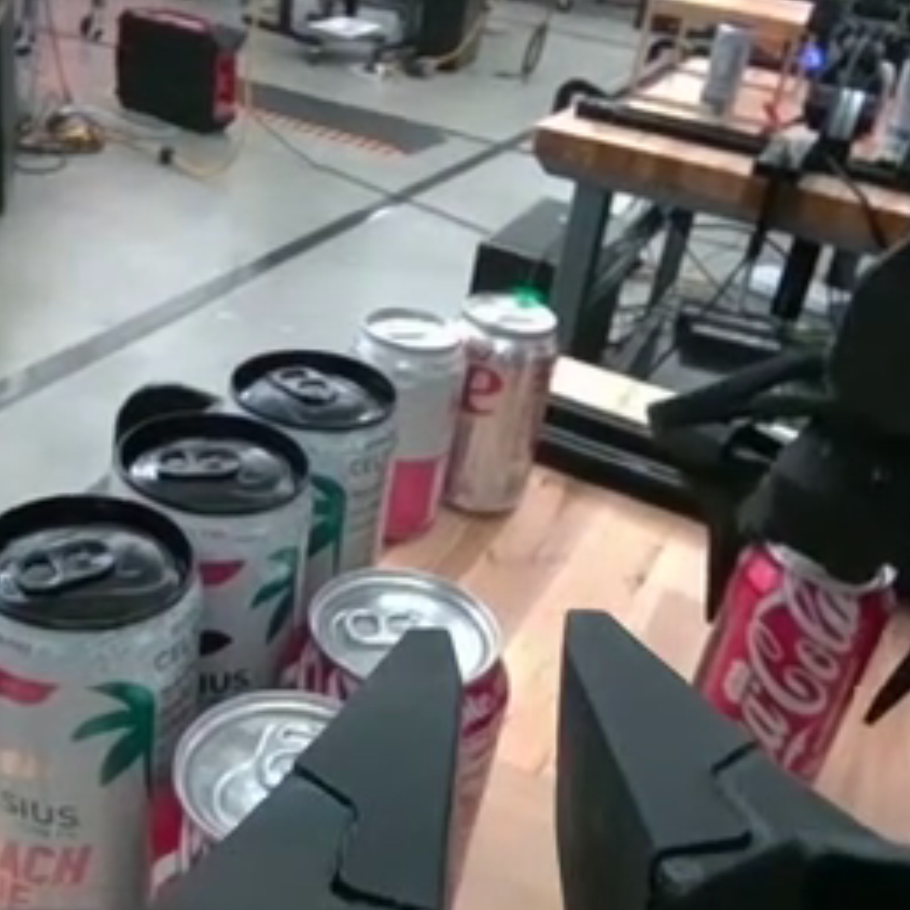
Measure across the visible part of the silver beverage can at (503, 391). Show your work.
True size ~ 13.2 cm
Endpoints: (491, 514), (513, 294)
Size in pixels = sqrt((513 - 491)**2 + (514 - 294)**2) = 221 px
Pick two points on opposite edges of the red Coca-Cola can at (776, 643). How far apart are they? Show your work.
True size ~ 5.4 cm
Endpoints: (717, 616), (860, 681)
Size in pixels = sqrt((860 - 717)**2 + (681 - 616)**2) = 157 px
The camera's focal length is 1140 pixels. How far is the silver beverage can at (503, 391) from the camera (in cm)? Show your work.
Depth = focal length * true size / size in pixels = 1140 * 13.2 / 221 = 68.1 cm
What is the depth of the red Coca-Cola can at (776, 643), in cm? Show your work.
Depth = focal length * true size / size in pixels = 1140 * 5.4 / 157 = 39.2 cm
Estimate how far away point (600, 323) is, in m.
2.190
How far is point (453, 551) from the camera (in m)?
0.659
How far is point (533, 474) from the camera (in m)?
0.750
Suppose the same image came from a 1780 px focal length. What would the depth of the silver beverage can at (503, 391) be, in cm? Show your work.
Depth = focal length * true size / size in pixels = 1780 * 13.2 / 221 = 106.3 cm
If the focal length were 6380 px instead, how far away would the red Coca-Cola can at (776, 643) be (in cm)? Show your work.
Depth = focal length * true size / size in pixels = 6380 * 5.4 / 157 = 219.4 cm
